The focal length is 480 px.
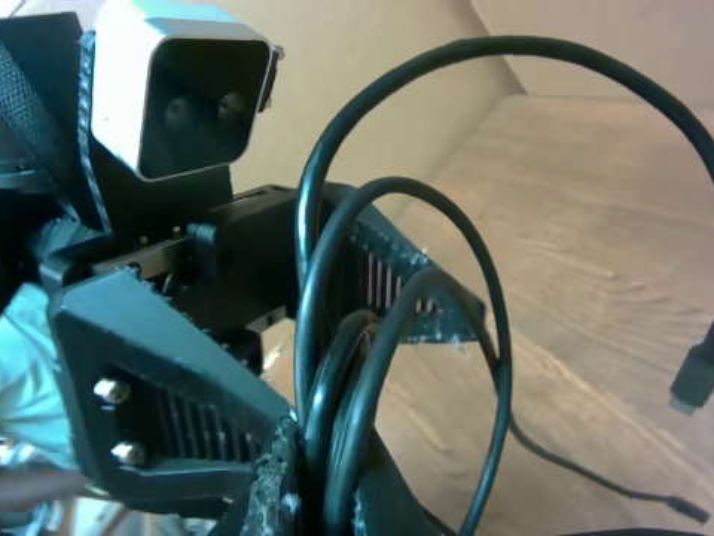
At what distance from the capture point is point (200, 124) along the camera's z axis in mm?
140

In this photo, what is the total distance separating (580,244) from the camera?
625mm

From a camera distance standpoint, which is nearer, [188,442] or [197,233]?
[188,442]

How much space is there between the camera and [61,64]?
0.550 feet

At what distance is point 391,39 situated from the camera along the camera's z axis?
0.874 m

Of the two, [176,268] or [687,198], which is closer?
[176,268]

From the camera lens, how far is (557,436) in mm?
500

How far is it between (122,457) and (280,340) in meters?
0.875

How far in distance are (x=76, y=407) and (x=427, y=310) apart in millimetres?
114

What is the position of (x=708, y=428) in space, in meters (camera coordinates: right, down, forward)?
(0.300, 0.136, 0.417)

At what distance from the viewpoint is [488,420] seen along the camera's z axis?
0.567 m

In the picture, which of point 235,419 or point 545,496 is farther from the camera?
point 545,496

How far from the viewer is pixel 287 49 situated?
822mm

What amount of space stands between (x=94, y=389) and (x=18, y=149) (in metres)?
0.109

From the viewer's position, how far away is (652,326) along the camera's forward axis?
19.73 inches

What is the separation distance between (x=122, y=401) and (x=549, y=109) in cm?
87.7

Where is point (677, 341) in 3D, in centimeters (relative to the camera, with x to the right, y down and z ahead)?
(31.2, 7.2, 47.6)
